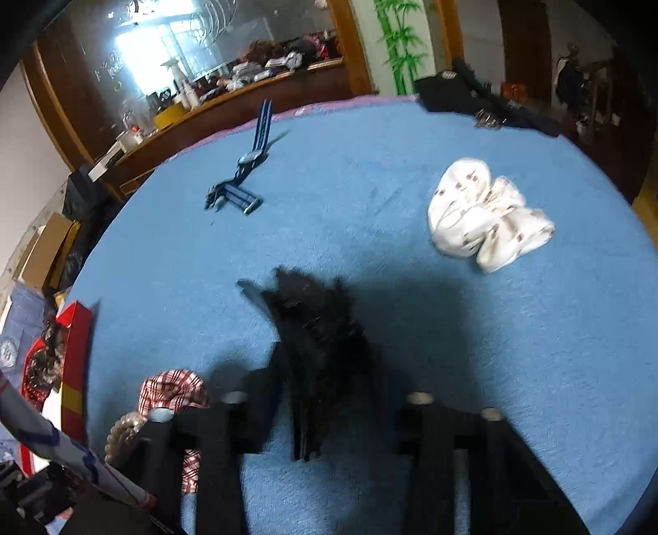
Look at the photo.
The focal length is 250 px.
| white scrunchie position in the image | (485, 217) |
| closer one (the spot at (123, 340), the spot at (462, 397)) | the spot at (462, 397) |
| direct distance the spot at (527, 276)–the spot at (359, 145) | 236 mm |
